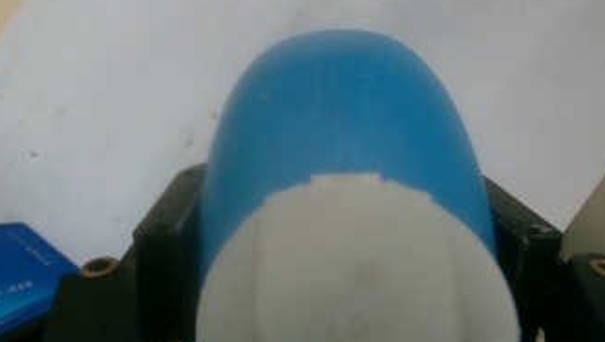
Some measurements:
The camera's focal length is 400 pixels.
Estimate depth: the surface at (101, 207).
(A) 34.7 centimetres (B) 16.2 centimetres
(A) 34.7 centimetres
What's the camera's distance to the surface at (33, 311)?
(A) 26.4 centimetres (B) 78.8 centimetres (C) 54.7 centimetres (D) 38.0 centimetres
(A) 26.4 centimetres
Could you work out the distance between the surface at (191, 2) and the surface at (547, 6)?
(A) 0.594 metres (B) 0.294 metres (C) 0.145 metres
(B) 0.294 metres
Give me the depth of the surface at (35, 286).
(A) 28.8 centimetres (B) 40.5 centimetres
(A) 28.8 centimetres
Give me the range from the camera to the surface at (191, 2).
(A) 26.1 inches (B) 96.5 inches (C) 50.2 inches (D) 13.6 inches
(D) 13.6 inches
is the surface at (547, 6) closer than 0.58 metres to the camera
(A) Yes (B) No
(A) Yes
